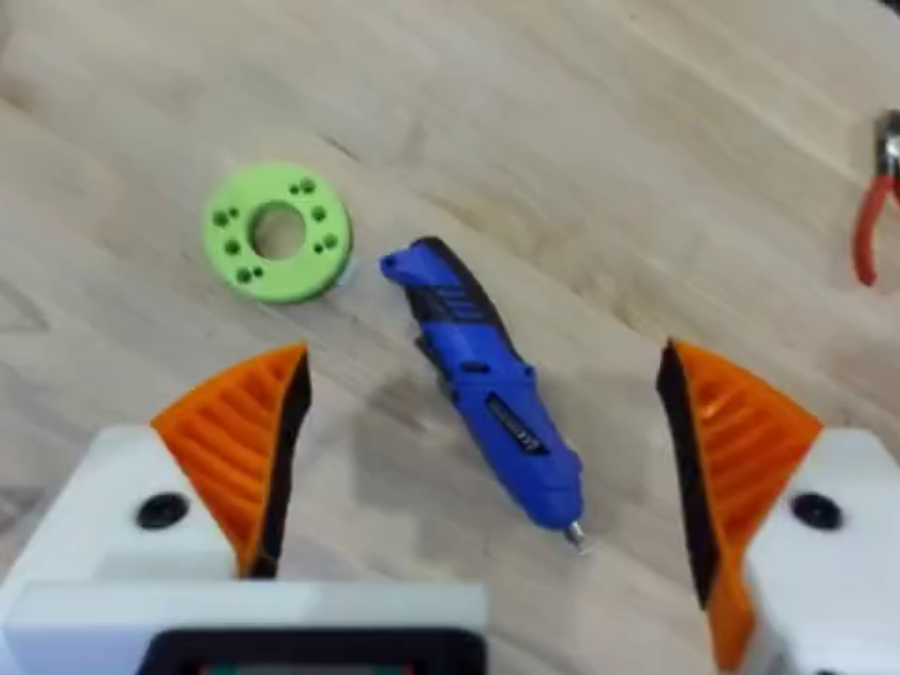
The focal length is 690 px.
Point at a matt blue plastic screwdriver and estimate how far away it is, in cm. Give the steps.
Location: (462, 340)
Endpoints: (461, 416), (534, 372)
Apparent size = sqrt((534 - 461)^2 + (416 - 372)^2) = 85 px
True size: about 5.3 cm
Depth = focal length * true size / apparent size = 690 * 5.3 / 85 = 43.0 cm
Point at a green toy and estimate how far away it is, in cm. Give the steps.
Location: (267, 186)
Endpoints: (205, 233), (349, 233)
Apparent size = 349 - 205 = 144 px
True size: about 8.9 cm
Depth = focal length * true size / apparent size = 690 * 8.9 / 144 = 42.6 cm
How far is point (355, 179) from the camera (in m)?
0.460
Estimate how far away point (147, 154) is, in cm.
44.3
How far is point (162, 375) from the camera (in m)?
0.438
